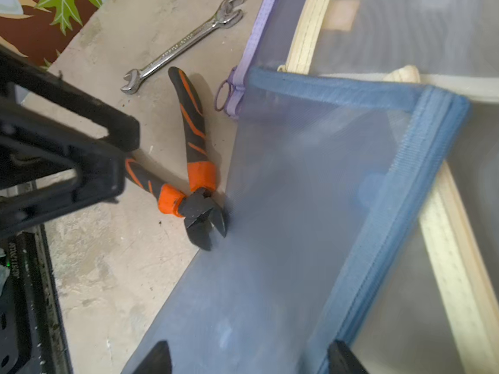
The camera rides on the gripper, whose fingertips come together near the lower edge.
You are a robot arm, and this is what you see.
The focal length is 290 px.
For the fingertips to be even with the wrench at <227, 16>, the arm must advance 24.6 centimeters.
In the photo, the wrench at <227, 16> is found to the left of the gripper.
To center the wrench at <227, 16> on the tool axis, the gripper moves 2.1 centimeters to the left and 10.4 centimeters up.
